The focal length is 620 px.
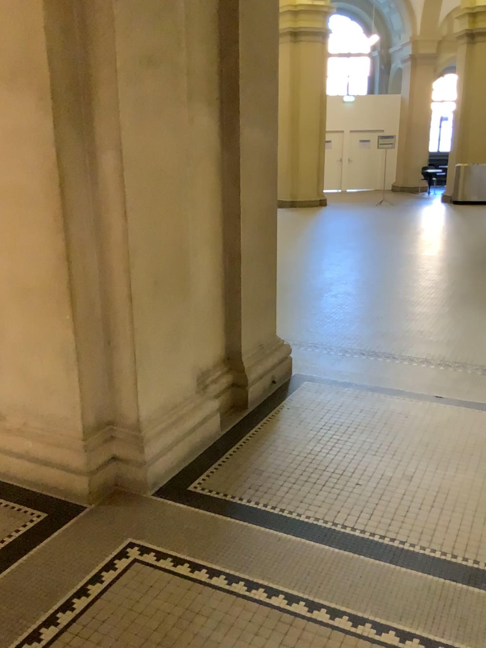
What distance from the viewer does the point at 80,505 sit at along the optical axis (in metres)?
2.76

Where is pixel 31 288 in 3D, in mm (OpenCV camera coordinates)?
(-942, -160, 2758)

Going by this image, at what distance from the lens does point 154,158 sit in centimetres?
279

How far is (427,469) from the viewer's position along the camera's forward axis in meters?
3.04

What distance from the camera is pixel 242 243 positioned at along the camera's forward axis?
3.70 metres

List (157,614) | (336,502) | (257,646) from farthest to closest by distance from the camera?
1. (336,502)
2. (157,614)
3. (257,646)

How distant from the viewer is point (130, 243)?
2.74 m

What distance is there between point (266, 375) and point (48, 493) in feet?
5.10

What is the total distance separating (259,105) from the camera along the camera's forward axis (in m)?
3.56

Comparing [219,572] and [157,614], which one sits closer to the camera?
[157,614]

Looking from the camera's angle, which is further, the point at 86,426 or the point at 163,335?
the point at 163,335

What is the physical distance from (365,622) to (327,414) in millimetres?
1694

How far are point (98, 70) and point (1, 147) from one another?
52 cm

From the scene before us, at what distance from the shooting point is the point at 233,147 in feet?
11.7

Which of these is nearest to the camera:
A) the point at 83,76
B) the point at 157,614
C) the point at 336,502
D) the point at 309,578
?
the point at 157,614

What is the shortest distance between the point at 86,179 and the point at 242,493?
60.9 inches

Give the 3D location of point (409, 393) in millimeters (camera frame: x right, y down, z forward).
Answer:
(1067, 446, 3980)

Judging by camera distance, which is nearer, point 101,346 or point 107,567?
point 107,567

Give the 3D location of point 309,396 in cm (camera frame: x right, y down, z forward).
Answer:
(43, 46, 395)

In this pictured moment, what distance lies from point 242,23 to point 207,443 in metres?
2.27

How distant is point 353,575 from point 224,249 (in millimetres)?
2023

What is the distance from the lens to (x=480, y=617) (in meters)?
2.08

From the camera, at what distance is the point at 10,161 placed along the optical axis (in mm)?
2619
